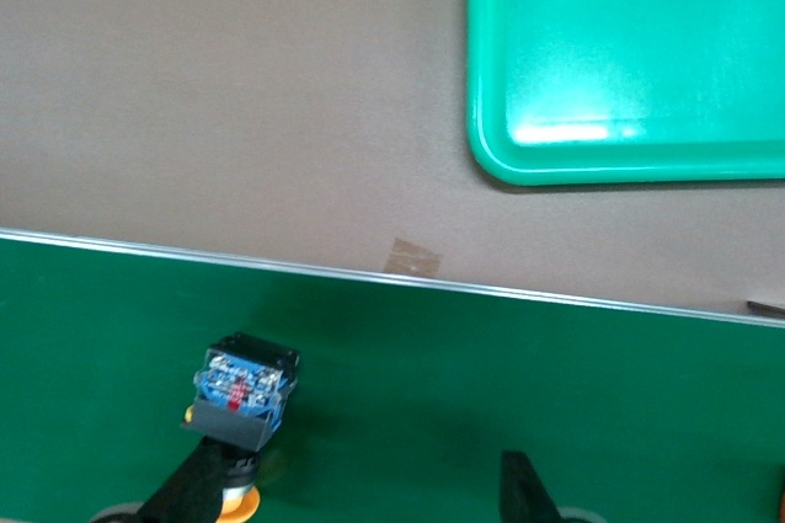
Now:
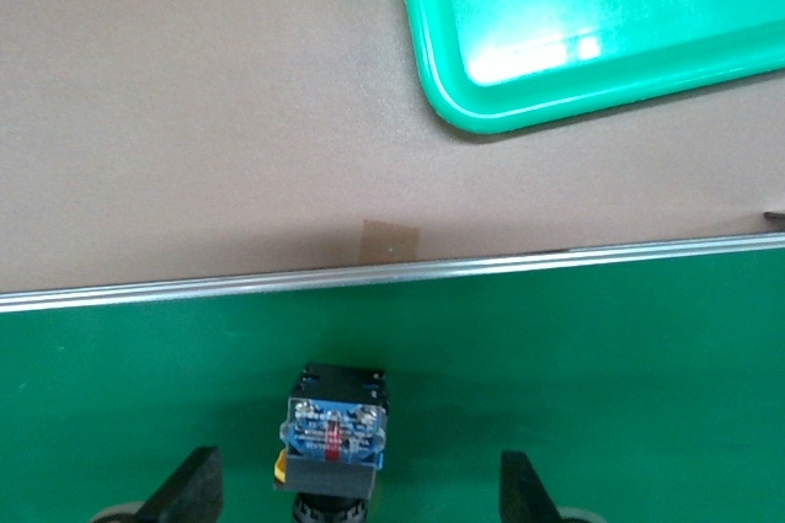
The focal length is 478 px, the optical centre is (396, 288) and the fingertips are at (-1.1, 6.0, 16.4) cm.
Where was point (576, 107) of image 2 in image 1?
[594, 177]
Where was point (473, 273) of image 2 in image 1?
[459, 290]
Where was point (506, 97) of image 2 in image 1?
[537, 158]
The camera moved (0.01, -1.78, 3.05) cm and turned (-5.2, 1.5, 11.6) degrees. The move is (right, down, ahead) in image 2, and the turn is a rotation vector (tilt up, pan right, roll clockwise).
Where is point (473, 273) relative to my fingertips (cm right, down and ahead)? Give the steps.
Match in image 1: (459, 290)
Lens distortion: small
Without the rotation = (459, 290) rotated by (5.2, -1.5, -11.6) degrees = (441, 235)
Parallax in y = 235 - 273 = -38 px
Pixels from centre = 235 - 288 = -53 px
Depth = (focal length * move down - pixels from centre * move ahead) / parallax = (478 * (-1.78) - (-53) * 3.05) / (-38) = (-850.84 - (-161.65)) / (-38) = -689.19 / (-38) = 18.1 cm
Right of the camera = (x - centre x) * depth / focal length = (473 - 396) * 18.1 / 478 = 2.9 cm
Down from the camera = (y - centre y) * depth / focal length = (273 - 288) * 18.1 / 478 = -0.6 cm
Offset = (right, down, depth) - fingertips = (2.9, -0.6, 18.1) - (-1.1, 6.0, 16.4) = (4.0, -6.6, 1.7) cm
If I closed now, would that point be between the fingertips? no
